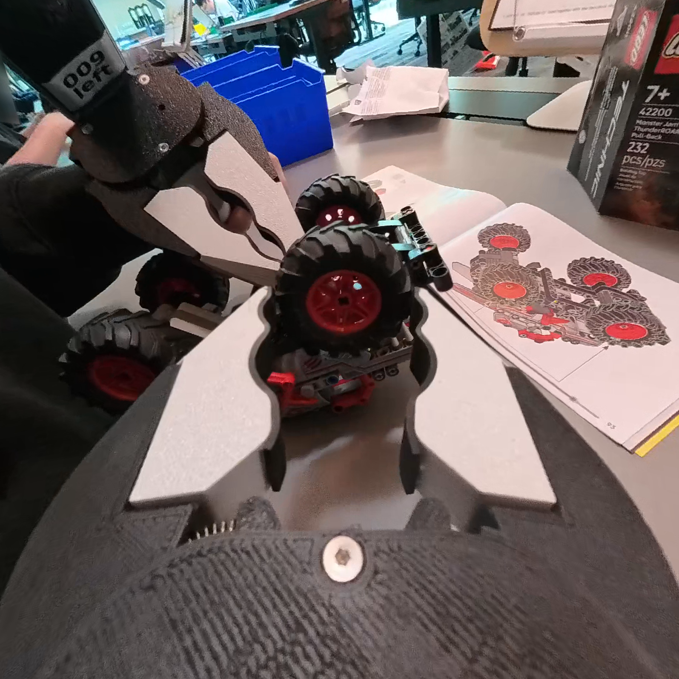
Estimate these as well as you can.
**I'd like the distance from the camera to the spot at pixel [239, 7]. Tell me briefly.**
Around 3793 mm.

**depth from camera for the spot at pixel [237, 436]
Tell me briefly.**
Looks like 73 mm.

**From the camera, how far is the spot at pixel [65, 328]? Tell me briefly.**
The depth is 240 mm.

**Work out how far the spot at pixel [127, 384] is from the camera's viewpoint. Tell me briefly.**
Estimated at 170 mm.

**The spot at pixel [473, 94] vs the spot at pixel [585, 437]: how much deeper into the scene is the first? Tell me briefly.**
The gap is 366 mm.

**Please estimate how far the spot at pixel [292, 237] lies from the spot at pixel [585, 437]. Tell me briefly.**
roughly 184 mm

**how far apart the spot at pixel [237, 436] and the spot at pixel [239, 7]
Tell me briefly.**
It's about 5521 mm.

